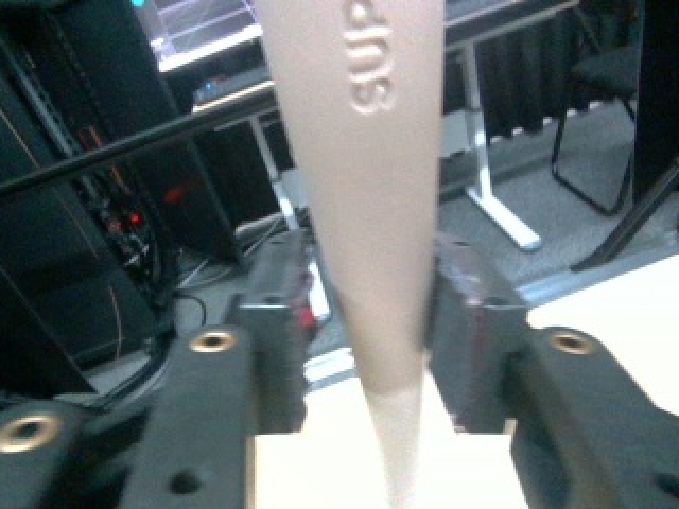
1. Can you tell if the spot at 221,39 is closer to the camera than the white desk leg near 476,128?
yes
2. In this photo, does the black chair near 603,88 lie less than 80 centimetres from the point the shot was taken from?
no
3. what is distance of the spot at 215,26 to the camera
Looks like 137.7 centimetres.
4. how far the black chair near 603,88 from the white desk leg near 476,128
Estimated: 38.5 centimetres.
